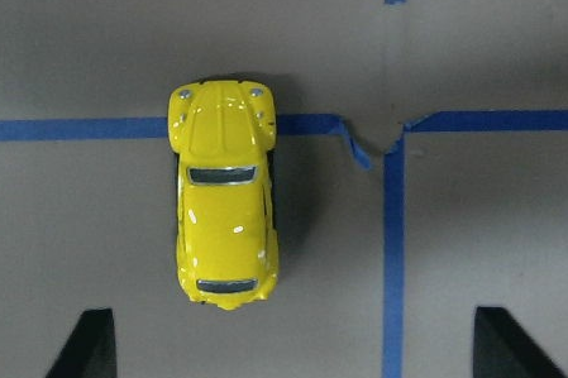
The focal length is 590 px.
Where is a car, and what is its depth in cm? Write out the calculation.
Location: (220, 121)
Edges: (220, 80), (225, 308)
Size in the image = √((225 - 220)² + (308 - 80)²) = 228 px
Real size ≈ 10.3 cm
Depth = focal length × real size / size in the image = 590 × 10.3 / 228 = 26.7 cm
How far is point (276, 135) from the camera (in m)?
0.280
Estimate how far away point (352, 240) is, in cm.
28.7
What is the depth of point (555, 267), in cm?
29.1
